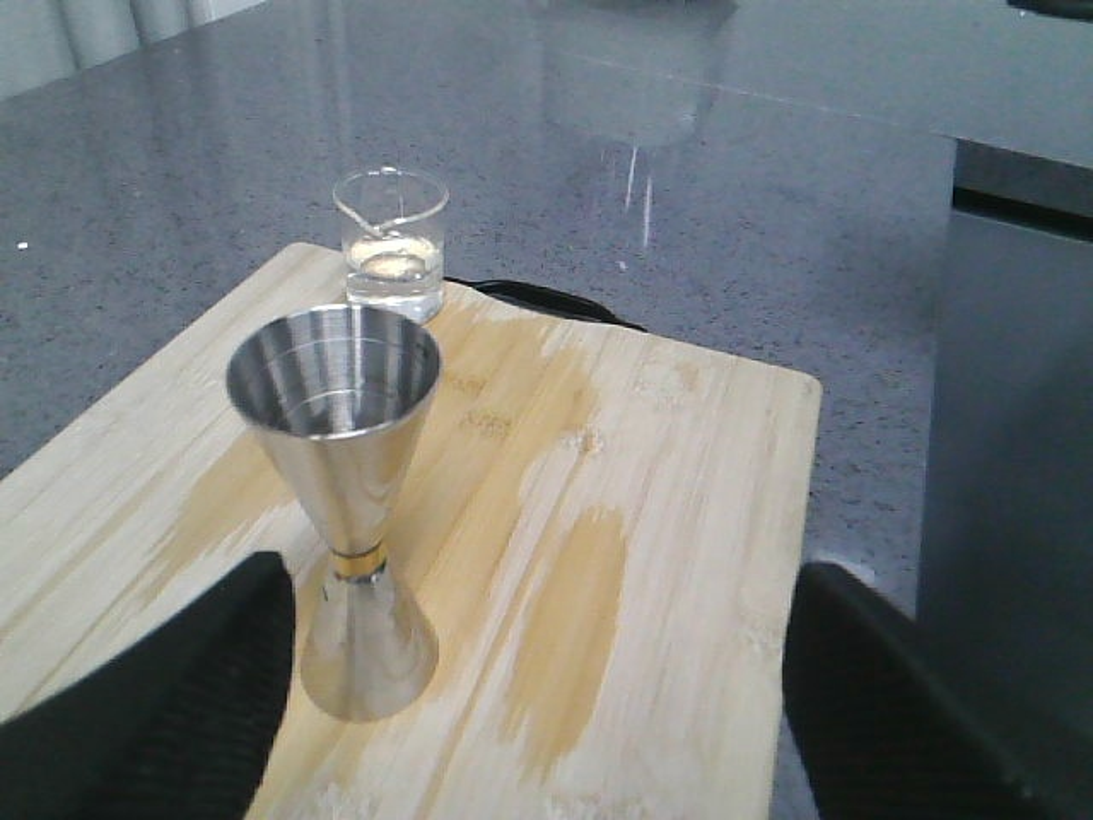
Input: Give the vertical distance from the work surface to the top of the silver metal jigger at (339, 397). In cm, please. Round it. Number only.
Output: 13
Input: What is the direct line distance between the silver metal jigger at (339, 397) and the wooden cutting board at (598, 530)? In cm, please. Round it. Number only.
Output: 13
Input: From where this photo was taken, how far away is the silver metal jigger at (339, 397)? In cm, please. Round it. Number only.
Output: 21
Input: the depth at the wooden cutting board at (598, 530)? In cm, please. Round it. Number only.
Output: 31
